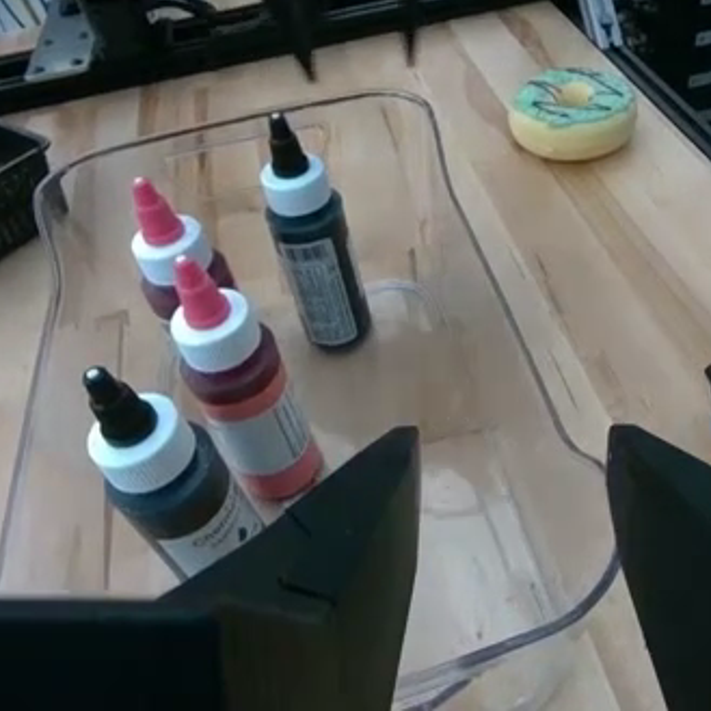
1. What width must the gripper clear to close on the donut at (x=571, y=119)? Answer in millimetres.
Edge to edge, the donut at (x=571, y=119) spans 77 millimeters.
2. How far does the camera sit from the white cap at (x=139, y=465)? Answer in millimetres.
The depth of the white cap at (x=139, y=465) is 202 millimeters.
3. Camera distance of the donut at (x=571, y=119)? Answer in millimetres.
Seen from the camera, the donut at (x=571, y=119) lies at a depth of 435 millimeters.
